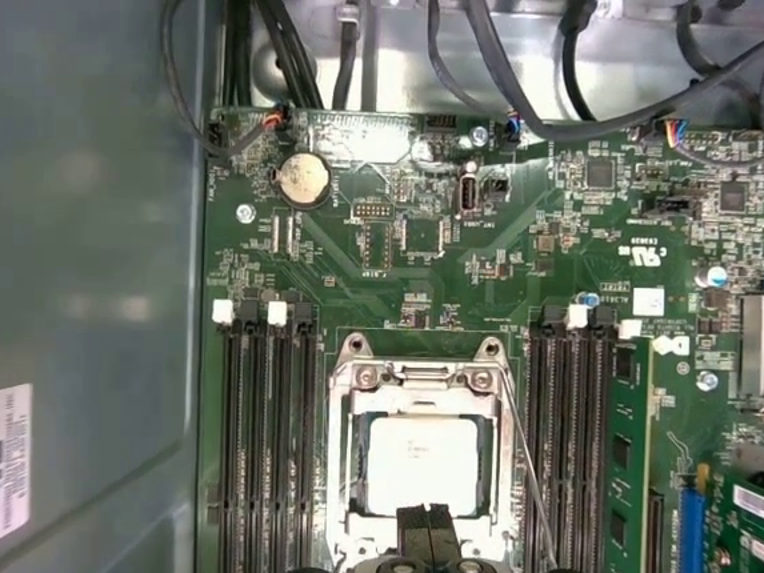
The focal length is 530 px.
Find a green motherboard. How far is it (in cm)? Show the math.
Location: (552, 285)
Edges: (202, 358), (740, 368)
Apparent size = √((740 − 202)² + (368 − 358)²) = 538 px
Actual size ≈ 22.5 cm
Depth = focal length × actual size / apparent size = 530 × 22.5 / 538 = 22.2 cm
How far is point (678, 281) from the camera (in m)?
0.222
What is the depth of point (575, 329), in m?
0.209
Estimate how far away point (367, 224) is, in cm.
21.7
